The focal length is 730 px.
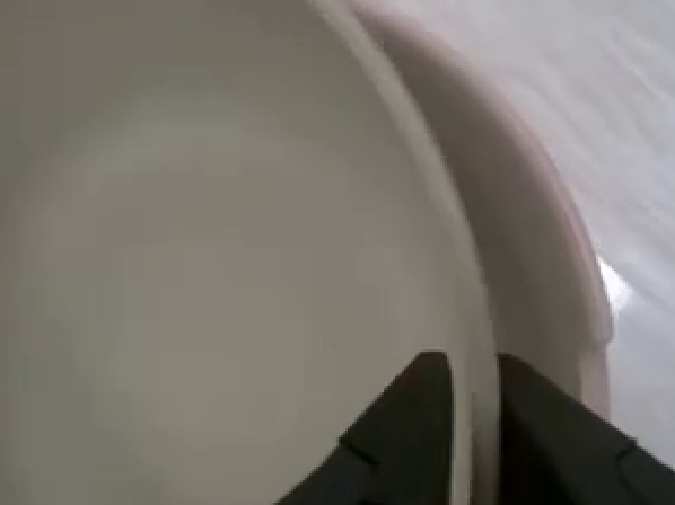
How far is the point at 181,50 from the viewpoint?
140 mm

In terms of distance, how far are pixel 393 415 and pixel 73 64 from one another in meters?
0.10

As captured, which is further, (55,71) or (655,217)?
(655,217)

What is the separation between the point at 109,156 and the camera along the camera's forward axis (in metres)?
0.15

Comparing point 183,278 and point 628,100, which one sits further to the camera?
point 628,100

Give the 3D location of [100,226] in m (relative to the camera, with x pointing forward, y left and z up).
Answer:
(0.155, 0.049, 0.005)

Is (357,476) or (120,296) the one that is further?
(120,296)

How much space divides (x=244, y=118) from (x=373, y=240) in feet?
0.11

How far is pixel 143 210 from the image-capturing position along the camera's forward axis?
15.1 centimetres

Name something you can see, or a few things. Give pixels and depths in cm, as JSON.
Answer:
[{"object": "grey-beige bowl", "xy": [68, 280], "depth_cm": 15.7}]

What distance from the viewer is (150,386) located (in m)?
0.15

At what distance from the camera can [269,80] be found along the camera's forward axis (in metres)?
0.14

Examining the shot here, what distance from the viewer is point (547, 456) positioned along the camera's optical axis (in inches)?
2.83

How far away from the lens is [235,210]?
0.475 feet

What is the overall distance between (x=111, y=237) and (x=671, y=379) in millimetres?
180

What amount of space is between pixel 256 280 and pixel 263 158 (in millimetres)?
24

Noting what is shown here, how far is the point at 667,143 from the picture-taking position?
250 mm

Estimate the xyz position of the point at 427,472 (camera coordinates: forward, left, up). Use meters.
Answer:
(0.069, -0.009, -0.021)
